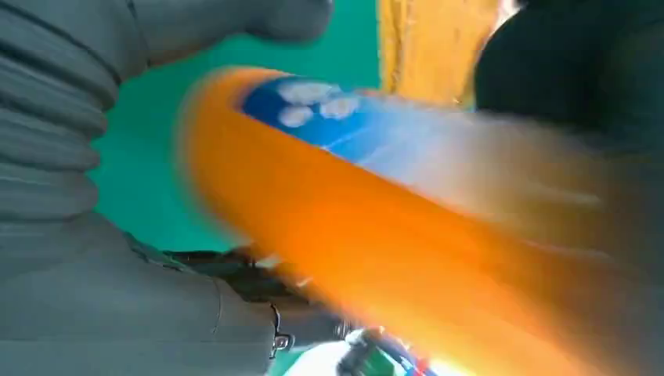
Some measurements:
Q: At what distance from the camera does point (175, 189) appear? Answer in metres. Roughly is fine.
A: About 0.29 metres
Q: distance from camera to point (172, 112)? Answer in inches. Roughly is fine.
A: About 10 inches
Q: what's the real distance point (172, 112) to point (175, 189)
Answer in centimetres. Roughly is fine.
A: About 7 centimetres
